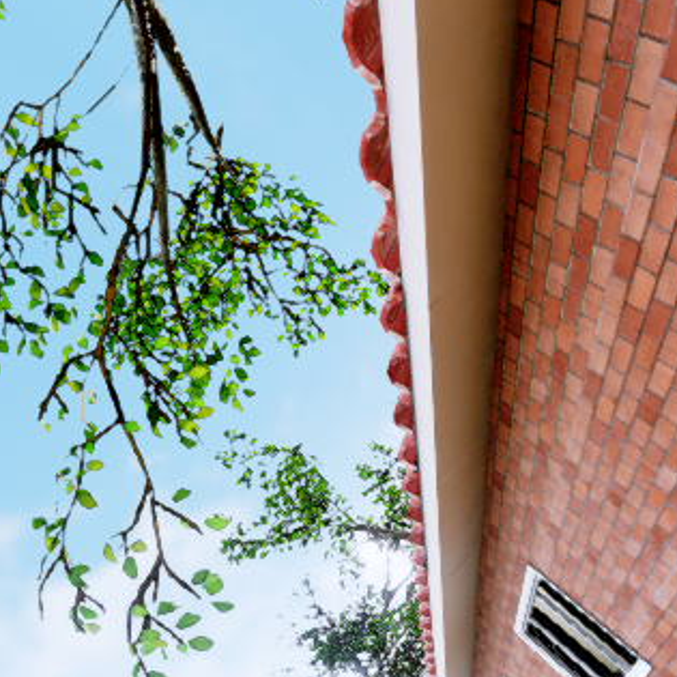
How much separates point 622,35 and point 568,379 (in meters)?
2.05

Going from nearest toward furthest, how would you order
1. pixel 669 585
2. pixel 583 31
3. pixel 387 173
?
pixel 583 31 < pixel 387 173 < pixel 669 585

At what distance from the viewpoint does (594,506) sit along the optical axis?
4782mm

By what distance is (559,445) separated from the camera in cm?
471

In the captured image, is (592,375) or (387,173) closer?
(387,173)

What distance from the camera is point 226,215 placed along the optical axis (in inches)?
353

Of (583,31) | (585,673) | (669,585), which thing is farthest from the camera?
(585,673)

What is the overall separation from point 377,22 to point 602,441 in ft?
9.02

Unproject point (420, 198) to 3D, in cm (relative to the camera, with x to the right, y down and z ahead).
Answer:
(41, -63, 334)

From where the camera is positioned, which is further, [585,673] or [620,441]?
[585,673]

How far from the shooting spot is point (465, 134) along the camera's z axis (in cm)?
329

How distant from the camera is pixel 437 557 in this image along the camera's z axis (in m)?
6.33

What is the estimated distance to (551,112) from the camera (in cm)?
326

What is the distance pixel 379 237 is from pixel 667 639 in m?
3.99

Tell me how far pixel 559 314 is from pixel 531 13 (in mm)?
1578

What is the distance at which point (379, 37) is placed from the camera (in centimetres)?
325

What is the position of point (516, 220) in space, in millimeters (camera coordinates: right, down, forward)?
(1001, -619, 3827)

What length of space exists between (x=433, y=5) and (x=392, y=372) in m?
2.35

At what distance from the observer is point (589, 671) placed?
21.8 ft

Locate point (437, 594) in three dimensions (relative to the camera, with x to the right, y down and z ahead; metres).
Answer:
(1.10, 2.80, 7.08)

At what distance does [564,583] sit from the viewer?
5.91 m

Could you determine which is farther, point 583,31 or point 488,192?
point 488,192

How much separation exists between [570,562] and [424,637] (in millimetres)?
3614
